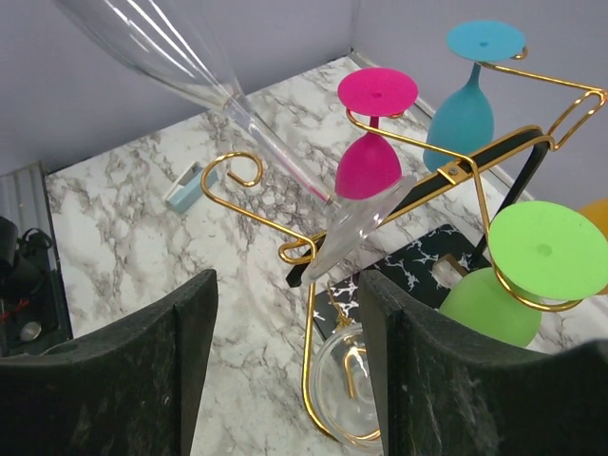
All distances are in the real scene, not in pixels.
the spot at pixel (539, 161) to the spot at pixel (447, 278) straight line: 22.2 cm
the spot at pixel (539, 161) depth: 36.3 cm
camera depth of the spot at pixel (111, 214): 66.8 cm
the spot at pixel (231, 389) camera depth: 48.8 cm
